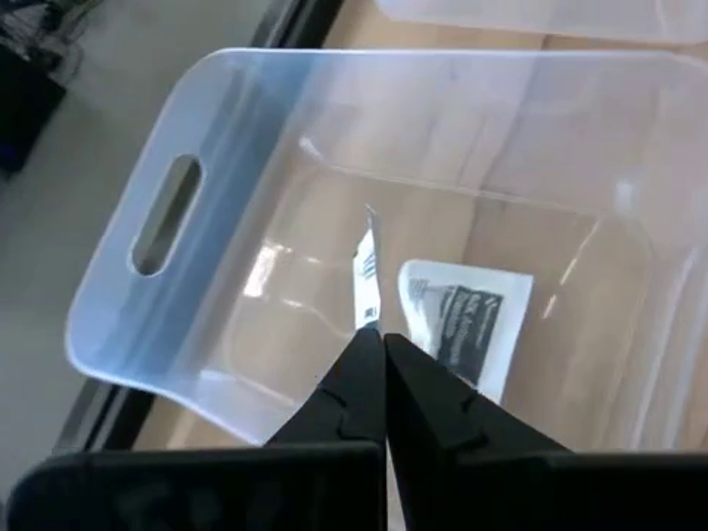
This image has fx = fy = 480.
[request] depth of the spot at pixel (x=505, y=251)
[reply] 0.200 meters
[request] Is the spot at pixel (x=664, y=24) farther from the camera than the spot at pixel (x=77, y=460), or is it the other way around?
[reply] the spot at pixel (x=664, y=24)
[request] Could you figure out which of the spot at pixel (x=596, y=65) and the spot at pixel (x=425, y=373) is farther away?
[reply] the spot at pixel (x=596, y=65)
